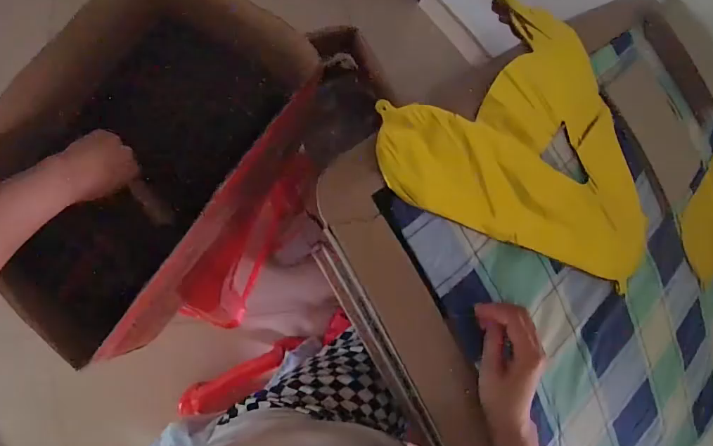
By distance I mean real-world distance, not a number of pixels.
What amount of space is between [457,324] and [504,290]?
0.208 ft

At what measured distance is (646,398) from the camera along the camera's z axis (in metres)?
0.466

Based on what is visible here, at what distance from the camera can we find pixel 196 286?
0.599 meters

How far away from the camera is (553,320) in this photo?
1.412 feet

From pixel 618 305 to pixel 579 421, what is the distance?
14.5cm

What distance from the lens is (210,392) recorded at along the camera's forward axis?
0.908 meters

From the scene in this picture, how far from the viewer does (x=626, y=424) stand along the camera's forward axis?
0.452 meters

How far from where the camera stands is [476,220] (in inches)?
16.70

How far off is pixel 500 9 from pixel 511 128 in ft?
0.720

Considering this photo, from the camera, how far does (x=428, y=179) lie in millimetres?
415

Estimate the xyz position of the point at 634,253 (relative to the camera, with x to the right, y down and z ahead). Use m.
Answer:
(0.371, 0.025, 0.481)

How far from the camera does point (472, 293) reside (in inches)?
16.35

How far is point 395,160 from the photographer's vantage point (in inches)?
16.11

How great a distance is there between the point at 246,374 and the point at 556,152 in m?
0.812

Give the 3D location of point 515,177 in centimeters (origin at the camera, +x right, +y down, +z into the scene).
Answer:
(17.4, -5.1, 44.6)

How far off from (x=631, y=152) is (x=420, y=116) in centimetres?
33.2

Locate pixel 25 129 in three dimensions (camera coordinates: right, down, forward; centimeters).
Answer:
(-31.1, -10.4, 32.4)
